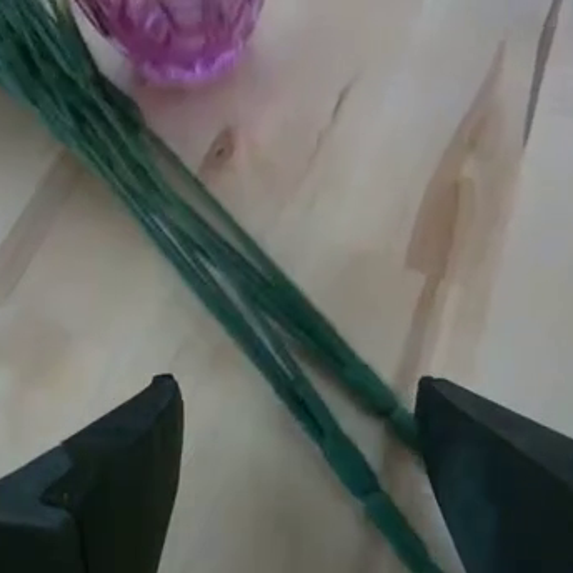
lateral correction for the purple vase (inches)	left: 1.3
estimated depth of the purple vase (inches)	6.2
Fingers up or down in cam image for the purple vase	up
